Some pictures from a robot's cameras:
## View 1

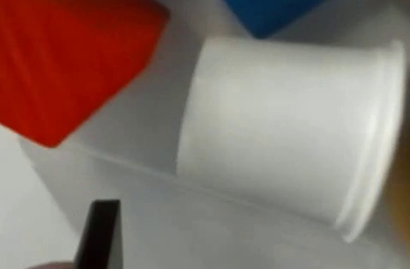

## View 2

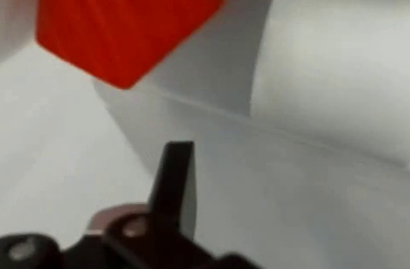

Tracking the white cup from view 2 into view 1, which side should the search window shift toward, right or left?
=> Left
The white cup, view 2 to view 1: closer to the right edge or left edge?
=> Left edge
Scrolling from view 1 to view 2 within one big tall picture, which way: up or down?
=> Down
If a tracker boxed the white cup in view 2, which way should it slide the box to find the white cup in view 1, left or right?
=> Left
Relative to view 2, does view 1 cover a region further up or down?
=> Up
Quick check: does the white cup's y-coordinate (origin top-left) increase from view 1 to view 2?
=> No
